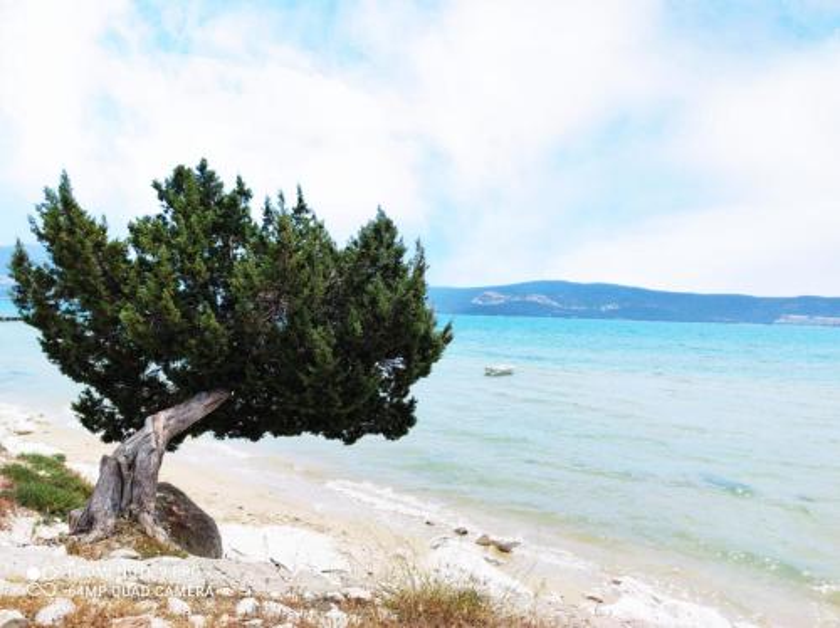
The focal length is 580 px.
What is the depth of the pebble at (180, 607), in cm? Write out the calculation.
Edge pixels: (166, 607), (190, 607)
Physical size: about 26.6 cm
Apparent size = 190 - 166 = 24 px
Distance = focal length * physical size / apparent size = 580 * 26.6 / 24 = 642.8 cm
